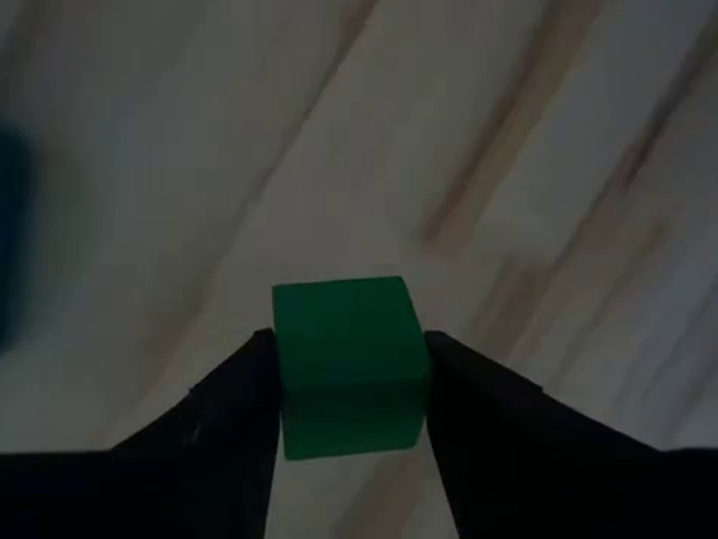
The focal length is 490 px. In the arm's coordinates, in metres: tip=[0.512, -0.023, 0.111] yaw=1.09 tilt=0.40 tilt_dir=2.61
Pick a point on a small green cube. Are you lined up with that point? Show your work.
Small green cube: at (344, 364)
Going straight down, the gripper lands at: (352, 354)
Offset right in the image ≈ -0.004 m
Offset up in the image ≈ 0.000 m
Image right, in the arm's axes = (cos(yaw), sin(yaw)) = (cos(1.09), sin(1.09)) = (0.462, 0.887)
Image up, in the arm's axes = (-sin(yaw), cos(yaw)) = (-0.887, 0.462)
Move = offset right * image right + offset up * image up = -0.004 * (0.462, 0.887) + 0.000 * (-0.887, 0.462) = (-0.002, -0.004) m
New position = tip + move = (0.512, -0.023) + (-0.002, -0.004) = (0.510, -0.027) m
Distance to move = sqrt((-0.002)^2 + (-0.004)^2) = 0.004 m
Lined up (within 0.02 m)? 0.004 < 0.02, so yes
